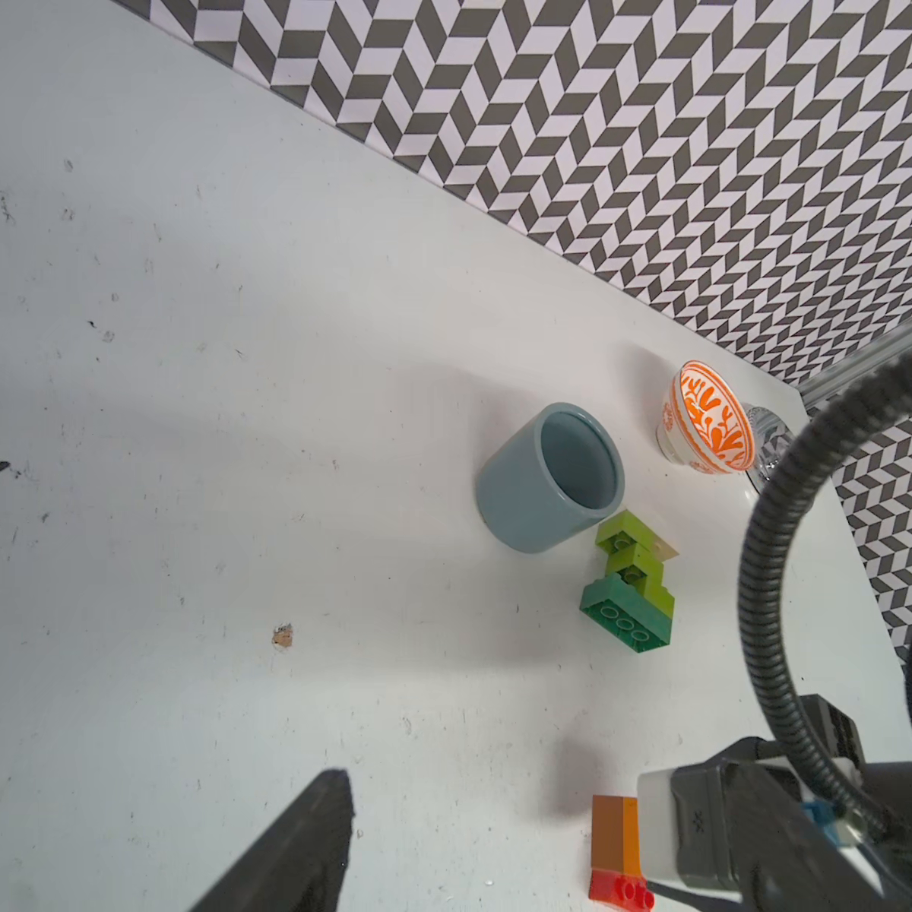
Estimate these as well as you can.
Q1. The grey-blue cup at <530, 489>: how long?
A1. Approximately 10.3 cm.

Q2. the grey-blue cup at <530, 489>, width
A2. Approximately 7.1 cm.

Q3. Please tell me the depth of the grey-blue cup at <530, 489> as seen from the camera.
A3. Approximately 31.4 cm.

